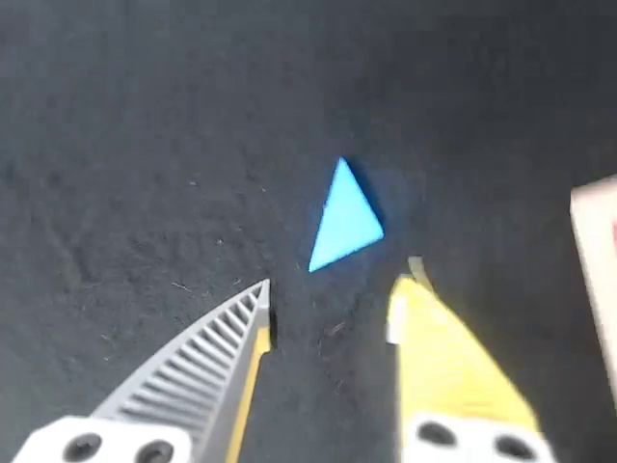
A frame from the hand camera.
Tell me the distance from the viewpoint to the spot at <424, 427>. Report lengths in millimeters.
The spot at <424, 427> sits about 75 mm away.

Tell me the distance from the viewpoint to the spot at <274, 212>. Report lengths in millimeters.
The spot at <274, 212> sits about 180 mm away.

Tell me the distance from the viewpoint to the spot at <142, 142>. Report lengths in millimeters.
The spot at <142, 142> sits about 177 mm away.

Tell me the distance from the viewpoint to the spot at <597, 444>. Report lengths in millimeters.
The spot at <597, 444> sits about 203 mm away.

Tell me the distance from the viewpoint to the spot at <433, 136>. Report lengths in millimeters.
The spot at <433, 136> sits about 165 mm away.

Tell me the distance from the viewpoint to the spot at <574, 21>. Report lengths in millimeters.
The spot at <574, 21> sits about 151 mm away.

